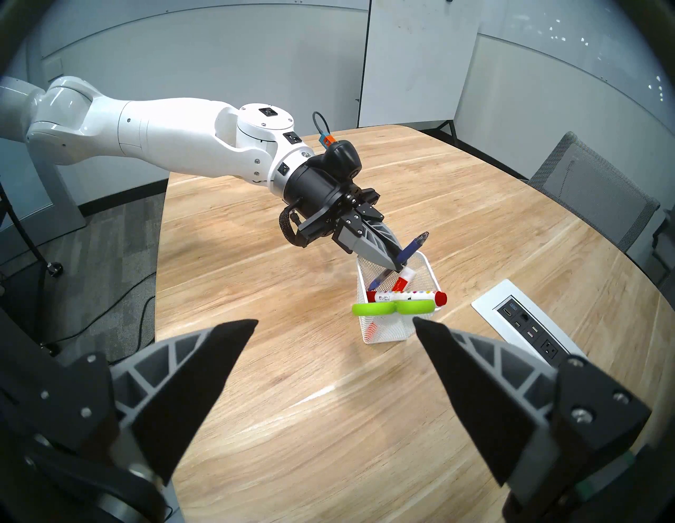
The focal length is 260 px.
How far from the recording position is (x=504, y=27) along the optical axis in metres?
1.743

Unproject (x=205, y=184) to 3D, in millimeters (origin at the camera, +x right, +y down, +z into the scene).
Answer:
(-334, -182, 641)

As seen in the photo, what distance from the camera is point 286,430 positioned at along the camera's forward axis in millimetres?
283

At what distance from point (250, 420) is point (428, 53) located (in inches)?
102.81

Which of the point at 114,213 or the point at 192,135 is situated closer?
the point at 192,135

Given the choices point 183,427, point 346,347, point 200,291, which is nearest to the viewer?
point 183,427

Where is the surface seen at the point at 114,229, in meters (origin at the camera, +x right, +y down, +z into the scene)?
(-1.508, -0.169, 1.563)

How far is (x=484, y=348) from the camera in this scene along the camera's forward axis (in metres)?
0.077

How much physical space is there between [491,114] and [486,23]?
0.873m

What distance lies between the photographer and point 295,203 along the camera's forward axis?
1.001 ft

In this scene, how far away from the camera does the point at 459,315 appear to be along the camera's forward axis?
0.411 metres

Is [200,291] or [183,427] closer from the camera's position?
[183,427]

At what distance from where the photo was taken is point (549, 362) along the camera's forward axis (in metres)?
0.351

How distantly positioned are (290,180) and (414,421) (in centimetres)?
33.7

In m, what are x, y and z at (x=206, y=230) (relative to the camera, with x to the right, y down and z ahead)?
(-0.266, -0.051, 0.519)

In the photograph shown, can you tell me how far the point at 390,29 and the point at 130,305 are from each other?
2431 millimetres

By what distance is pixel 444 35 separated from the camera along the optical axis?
71.68 inches

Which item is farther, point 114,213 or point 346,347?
point 114,213

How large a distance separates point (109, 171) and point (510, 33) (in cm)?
342.4

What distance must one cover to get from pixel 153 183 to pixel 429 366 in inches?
87.02

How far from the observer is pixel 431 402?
1.032 feet

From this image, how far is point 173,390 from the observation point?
6.5 cm

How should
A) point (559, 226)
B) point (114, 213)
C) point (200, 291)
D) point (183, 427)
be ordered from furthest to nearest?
point (114, 213) > point (559, 226) > point (200, 291) > point (183, 427)
